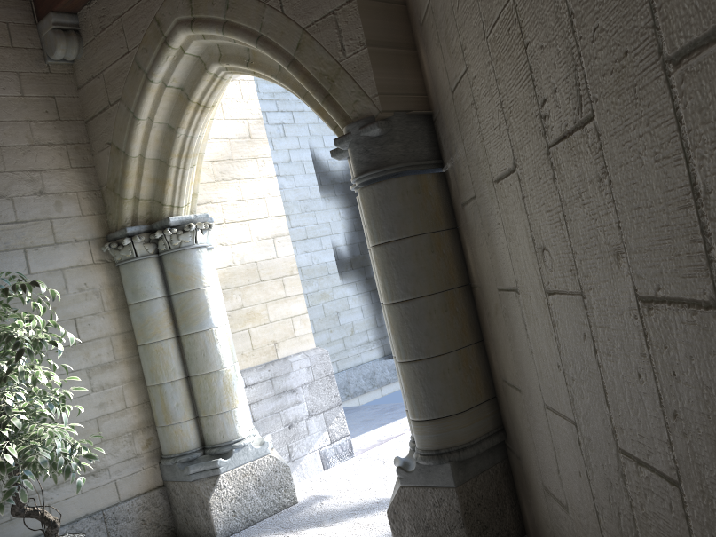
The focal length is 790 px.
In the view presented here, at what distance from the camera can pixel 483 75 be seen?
7.04 ft

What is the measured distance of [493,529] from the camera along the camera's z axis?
10.0 ft

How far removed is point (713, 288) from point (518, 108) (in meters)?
0.89

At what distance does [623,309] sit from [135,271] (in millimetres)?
3307

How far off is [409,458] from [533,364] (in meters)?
1.13

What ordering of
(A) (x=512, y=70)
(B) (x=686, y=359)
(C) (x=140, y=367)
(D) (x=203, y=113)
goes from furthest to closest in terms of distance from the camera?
(C) (x=140, y=367)
(D) (x=203, y=113)
(A) (x=512, y=70)
(B) (x=686, y=359)

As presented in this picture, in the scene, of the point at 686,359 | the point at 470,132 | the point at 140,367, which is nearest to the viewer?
the point at 686,359

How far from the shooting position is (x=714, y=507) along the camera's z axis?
1.26 meters

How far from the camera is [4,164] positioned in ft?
13.4

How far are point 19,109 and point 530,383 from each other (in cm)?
314

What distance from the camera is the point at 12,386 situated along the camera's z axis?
12.0 ft

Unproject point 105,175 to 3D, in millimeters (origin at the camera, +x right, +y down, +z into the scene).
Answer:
(-1400, -515, 4378)

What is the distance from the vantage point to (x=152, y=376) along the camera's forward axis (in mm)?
4304

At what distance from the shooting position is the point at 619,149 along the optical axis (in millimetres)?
1318

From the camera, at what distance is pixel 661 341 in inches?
52.1

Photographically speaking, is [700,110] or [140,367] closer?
[700,110]

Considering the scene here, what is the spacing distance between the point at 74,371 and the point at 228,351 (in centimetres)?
81

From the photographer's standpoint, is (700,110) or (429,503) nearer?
(700,110)

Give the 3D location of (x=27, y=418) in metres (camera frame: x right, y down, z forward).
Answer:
(-1.39, 0.63, 3.30)

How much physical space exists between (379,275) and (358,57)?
84 centimetres

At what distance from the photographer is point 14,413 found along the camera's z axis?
137 inches

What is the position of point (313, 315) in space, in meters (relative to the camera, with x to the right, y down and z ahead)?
(-0.45, 0.48, 8.00)

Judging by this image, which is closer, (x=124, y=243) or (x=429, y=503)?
(x=429, y=503)
